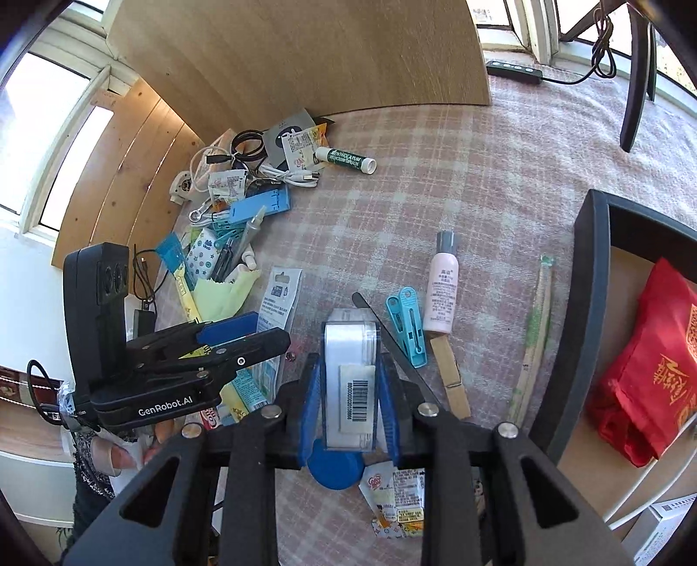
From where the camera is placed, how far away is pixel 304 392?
0.290ft

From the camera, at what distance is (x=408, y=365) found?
0.582 feet

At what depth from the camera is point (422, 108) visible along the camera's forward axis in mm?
230

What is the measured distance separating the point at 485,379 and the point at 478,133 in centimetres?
20.8

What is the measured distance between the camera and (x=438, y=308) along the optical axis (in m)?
0.17

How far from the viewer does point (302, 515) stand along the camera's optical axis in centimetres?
19.1

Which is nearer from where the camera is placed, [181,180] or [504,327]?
[504,327]

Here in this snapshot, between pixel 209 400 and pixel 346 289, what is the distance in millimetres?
141

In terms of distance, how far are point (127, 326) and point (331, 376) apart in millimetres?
570

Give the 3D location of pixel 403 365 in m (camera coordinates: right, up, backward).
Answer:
(0.038, -0.053, -0.182)

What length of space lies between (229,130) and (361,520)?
1.762ft

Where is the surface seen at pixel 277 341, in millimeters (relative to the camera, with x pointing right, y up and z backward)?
(-47, -33, -168)

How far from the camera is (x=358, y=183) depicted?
24.6 centimetres

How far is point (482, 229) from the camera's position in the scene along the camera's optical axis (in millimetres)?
179

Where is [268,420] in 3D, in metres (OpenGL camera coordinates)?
(-0.024, -0.039, -0.072)

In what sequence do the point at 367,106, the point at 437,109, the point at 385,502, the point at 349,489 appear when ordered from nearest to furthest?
the point at 385,502
the point at 349,489
the point at 437,109
the point at 367,106

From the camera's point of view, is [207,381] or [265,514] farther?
[207,381]

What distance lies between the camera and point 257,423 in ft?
0.23

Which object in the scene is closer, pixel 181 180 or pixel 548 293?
pixel 548 293

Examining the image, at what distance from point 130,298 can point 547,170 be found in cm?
69.1

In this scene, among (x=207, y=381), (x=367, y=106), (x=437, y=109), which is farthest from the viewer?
(x=367, y=106)

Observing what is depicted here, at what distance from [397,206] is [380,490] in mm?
225

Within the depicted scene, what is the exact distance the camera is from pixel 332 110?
28.6cm
